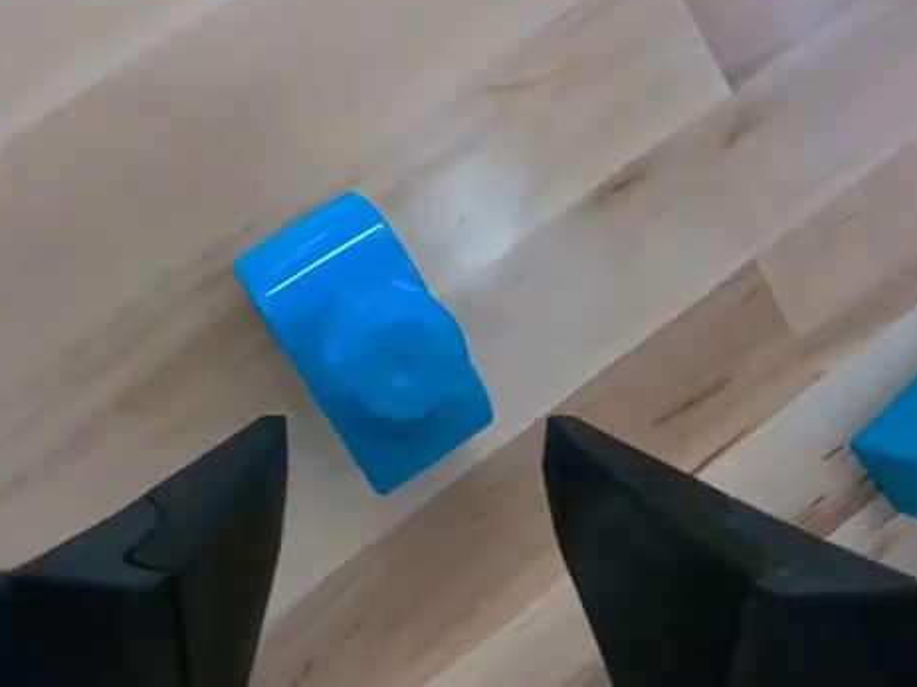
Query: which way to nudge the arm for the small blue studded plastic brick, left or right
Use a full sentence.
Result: Aligning the TCP with the small blue studded plastic brick requires a shift to the left.
